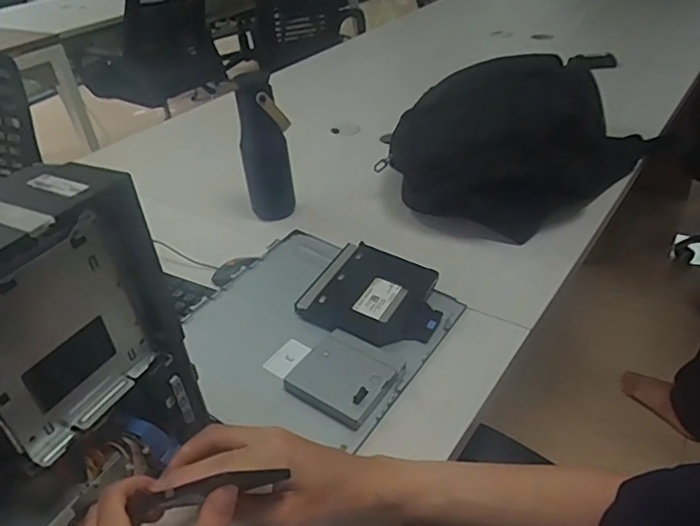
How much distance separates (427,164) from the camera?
0.779 meters

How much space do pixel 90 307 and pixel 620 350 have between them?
154.3cm

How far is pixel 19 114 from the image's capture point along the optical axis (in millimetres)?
1569

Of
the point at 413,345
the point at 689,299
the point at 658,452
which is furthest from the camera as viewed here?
the point at 689,299

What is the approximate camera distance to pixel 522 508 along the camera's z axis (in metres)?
0.466

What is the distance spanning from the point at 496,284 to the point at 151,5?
85.73 inches

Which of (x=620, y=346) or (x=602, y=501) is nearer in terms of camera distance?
(x=602, y=501)

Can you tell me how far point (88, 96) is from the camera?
2599mm

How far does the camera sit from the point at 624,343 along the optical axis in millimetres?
1633

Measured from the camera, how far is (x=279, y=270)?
0.743 metres

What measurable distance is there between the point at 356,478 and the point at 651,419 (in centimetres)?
128.5

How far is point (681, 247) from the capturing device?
1909mm

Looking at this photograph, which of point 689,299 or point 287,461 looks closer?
point 287,461

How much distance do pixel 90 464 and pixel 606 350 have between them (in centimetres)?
149.9

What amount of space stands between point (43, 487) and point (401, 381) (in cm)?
33.5

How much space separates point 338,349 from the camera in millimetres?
629

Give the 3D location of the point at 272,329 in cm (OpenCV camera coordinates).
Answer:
(-9.2, 7.9, 66.8)

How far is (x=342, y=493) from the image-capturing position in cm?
43.3

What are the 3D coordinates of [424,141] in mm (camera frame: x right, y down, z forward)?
(107, -176, 820)

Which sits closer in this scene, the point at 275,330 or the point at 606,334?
the point at 275,330

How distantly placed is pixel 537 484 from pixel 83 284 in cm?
40.4

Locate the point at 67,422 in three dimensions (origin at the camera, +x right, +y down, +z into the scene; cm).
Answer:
(-21.4, 12.1, 43.0)

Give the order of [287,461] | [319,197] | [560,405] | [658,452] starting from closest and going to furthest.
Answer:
[287,461] → [319,197] → [658,452] → [560,405]
